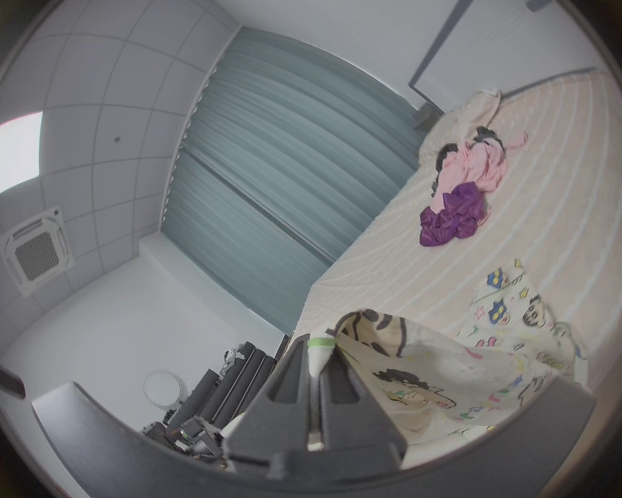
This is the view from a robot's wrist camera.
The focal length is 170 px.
Query: Give me the direct distance from the spot at (x=178, y=266) to the spot at (x=397, y=209). I need it in metres. Roughly is fine.
Result: 3.0 meters
Query: Camera-to-spot at (x=207, y=347) range in metres? Roughly is fine.
Result: 2.1 meters
Query: How long would a straight line from the spot at (x=290, y=146) to the spot at (x=272, y=276) be in metres? Roughly is fine.
Result: 1.5 meters
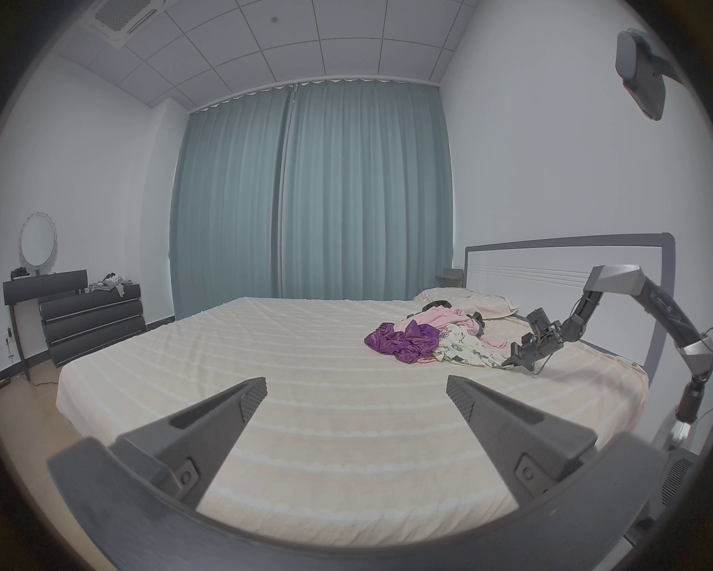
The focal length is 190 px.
Query: Give me the direct distance from the spot at (x=484, y=247) to the spot at (x=253, y=319). I need it in metres. Roughly is fine.
Result: 1.6 meters
Query: Camera-to-spot at (x=442, y=405) range in metres? Roughly is fine.
Result: 0.4 meters
Query: How long would a straight line from the spot at (x=442, y=405) to the spot at (x=472, y=319) be in metres? Roughly is fine.
Result: 0.5 meters
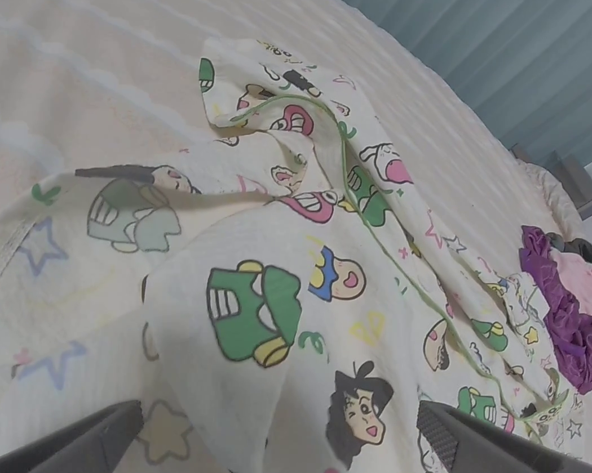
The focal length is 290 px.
Query: Give me the direct distance from the spot at (x=369, y=147) to the spot at (x=403, y=31). I need it in metres. Roughly is fine.
Result: 1.3 meters
Query: Camera-to-spot at (x=369, y=147) range in metres? Roughly is fine.
Result: 0.2 meters
Query: How long would a straight line from the spot at (x=282, y=436) to the spot at (x=290, y=247) be in metres? Roughly is fine.
Result: 0.1 meters
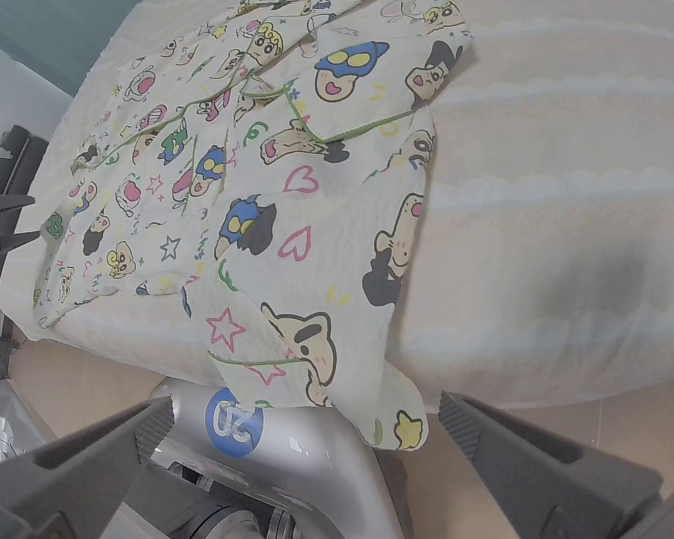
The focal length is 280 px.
Query: Give me the direct distance from the spot at (x=109, y=405) to the spot at (x=415, y=45). I need it in metres. Roughly is fine.
Result: 1.2 meters
Query: Camera-to-spot at (x=109, y=405) range in metres? Roughly is fine.
Result: 0.7 meters
Query: How long would a straight line from the spot at (x=519, y=140) to the spot at (x=172, y=163) be in metres? Roughly is fine.
Result: 0.3 meters
